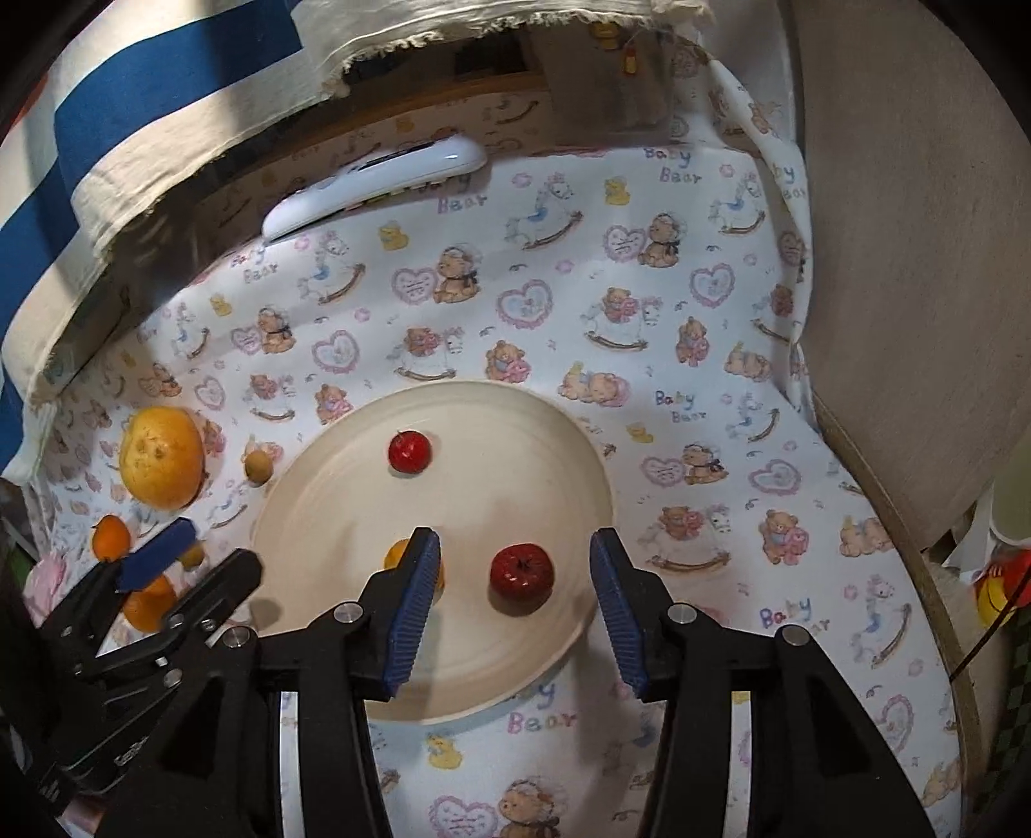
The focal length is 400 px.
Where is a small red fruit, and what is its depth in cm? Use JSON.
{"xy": [410, 452], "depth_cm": 21.9}
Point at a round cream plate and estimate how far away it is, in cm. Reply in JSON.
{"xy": [513, 472], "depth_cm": 20.9}
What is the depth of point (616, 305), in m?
0.24
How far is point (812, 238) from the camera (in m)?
0.17
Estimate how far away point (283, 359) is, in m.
0.24
